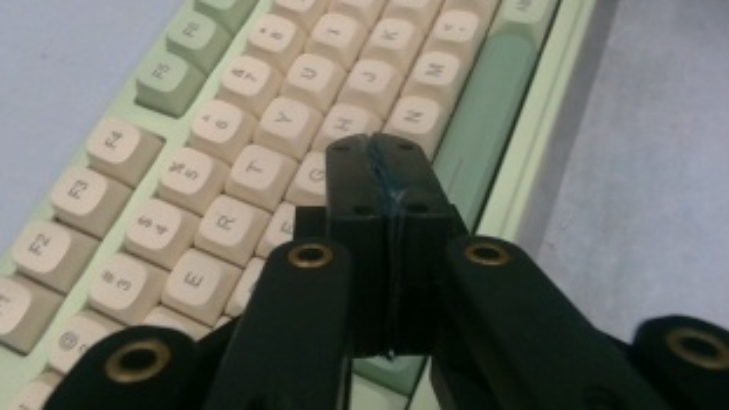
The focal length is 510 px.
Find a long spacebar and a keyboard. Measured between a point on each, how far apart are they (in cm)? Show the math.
Long spacebar: at (467, 158), depth ≈ 14.7 cm
Keyboard: at (348, 31), depth ≈ 17.2 cm
Difference across the image ≈ 5.7 cm
Depth difference = 17.2 − 14.7 = 2.5 cm
Straight-line distance = √(difference across the image² + depth difference²) = √(5.7² + 2.5²) = 6.2 cm
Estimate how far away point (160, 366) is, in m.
0.06
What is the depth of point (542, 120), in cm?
15.8
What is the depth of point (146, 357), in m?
0.06
